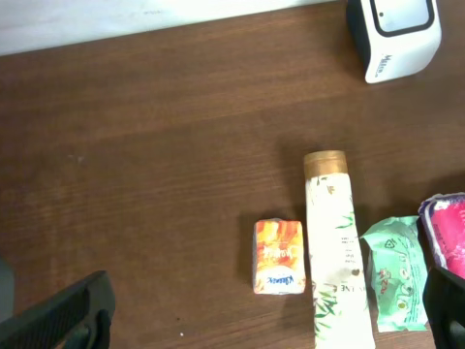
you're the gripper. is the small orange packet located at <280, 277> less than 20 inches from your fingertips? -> Yes.
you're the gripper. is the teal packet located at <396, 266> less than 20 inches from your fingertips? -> Yes.
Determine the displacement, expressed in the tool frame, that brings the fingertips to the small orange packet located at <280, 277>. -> 0.4 inches right; 6.7 inches down; 7.1 inches forward.
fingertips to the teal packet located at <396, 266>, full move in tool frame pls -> 4.9 inches right; 5.7 inches down; 6.7 inches forward.
